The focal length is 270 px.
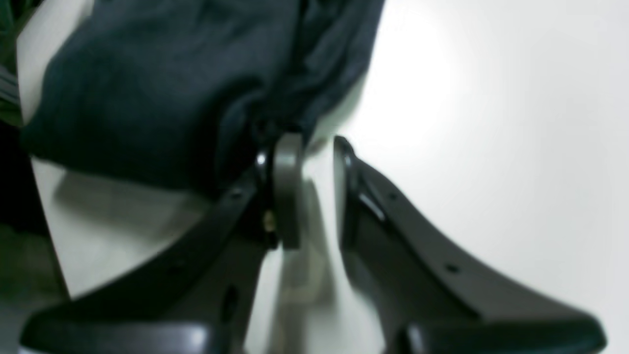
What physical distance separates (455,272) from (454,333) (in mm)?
21

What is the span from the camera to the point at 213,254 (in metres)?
0.061

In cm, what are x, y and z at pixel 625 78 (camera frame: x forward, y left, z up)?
(12.0, -14.2, 4.5)

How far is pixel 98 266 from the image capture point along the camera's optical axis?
16.2 centimetres

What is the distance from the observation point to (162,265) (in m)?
0.058

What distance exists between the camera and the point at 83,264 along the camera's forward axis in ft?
0.545

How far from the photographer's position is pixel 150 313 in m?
0.045

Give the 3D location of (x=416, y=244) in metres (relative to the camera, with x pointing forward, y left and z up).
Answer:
(0.062, -0.024, -0.015)

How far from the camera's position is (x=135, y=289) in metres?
0.051

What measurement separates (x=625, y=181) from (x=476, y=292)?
0.117m

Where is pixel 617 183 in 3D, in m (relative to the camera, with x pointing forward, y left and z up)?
(0.110, -0.126, -0.002)

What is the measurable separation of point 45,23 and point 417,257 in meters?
0.432

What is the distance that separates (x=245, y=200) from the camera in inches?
3.17

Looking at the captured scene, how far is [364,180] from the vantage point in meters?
0.085

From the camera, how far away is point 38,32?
0.288m

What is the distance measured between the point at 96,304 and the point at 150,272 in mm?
10
